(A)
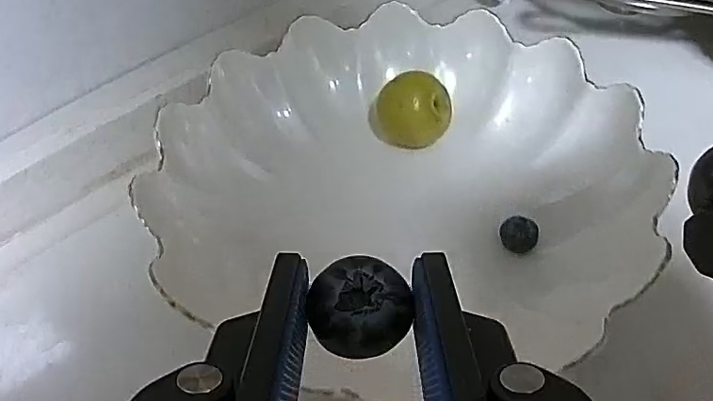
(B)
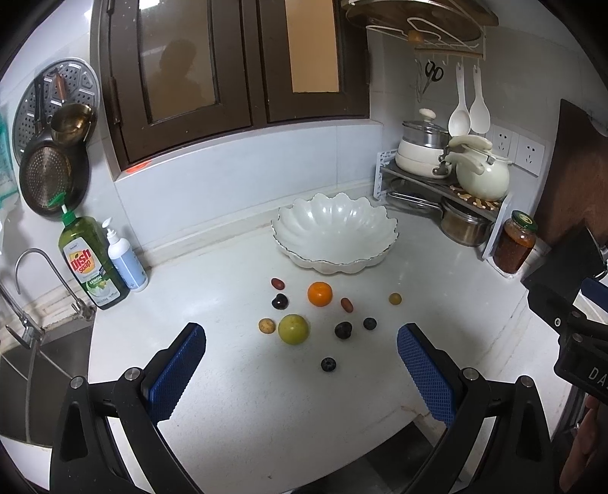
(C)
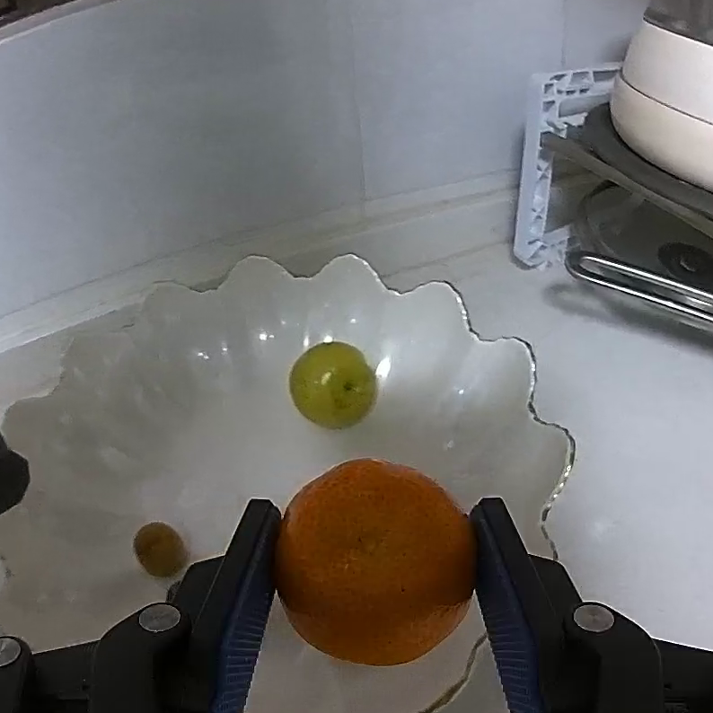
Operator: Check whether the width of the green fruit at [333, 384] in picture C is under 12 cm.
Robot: Yes
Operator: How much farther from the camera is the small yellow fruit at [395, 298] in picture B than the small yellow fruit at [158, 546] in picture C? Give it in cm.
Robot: 15.0 cm
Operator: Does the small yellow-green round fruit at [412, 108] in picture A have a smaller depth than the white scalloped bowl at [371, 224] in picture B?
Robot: Yes
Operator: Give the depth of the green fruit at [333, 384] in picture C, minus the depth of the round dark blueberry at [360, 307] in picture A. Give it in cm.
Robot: 18.5 cm
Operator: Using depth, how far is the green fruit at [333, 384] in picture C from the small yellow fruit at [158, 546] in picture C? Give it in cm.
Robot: 12.5 cm
